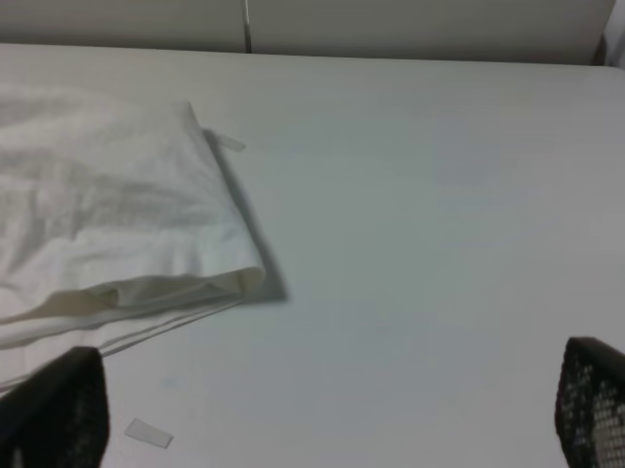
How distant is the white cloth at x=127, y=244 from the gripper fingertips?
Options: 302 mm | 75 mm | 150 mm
302 mm
